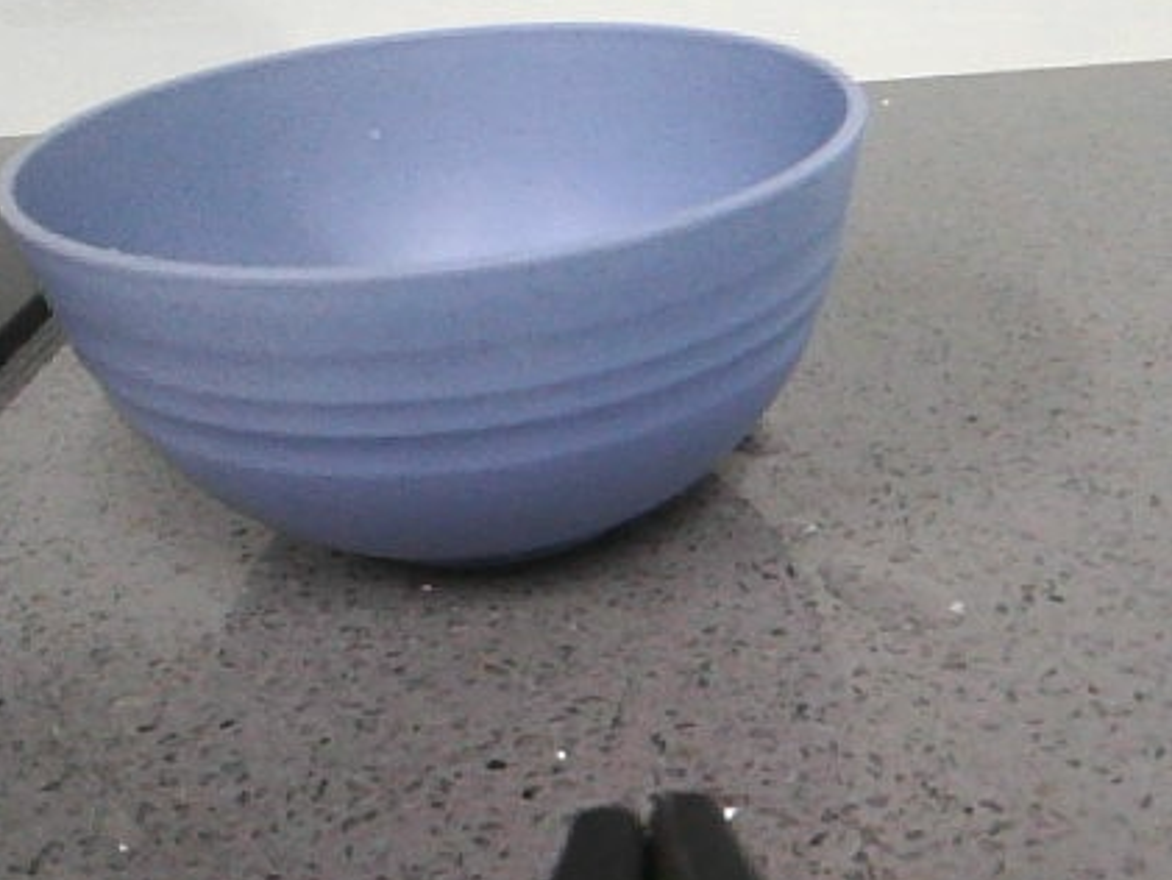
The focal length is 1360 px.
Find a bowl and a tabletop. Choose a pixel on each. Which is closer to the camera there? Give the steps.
Bowl: pixel (435, 285), depth ≈ 18.1 cm
Tabletop: pixel (1087, 594), depth ≈ 23.5 cm
Depths: 18.1 < 23.5
Closer: bowl
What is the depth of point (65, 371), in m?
0.344
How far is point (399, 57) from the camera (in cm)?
31.5
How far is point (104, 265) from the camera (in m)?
0.191
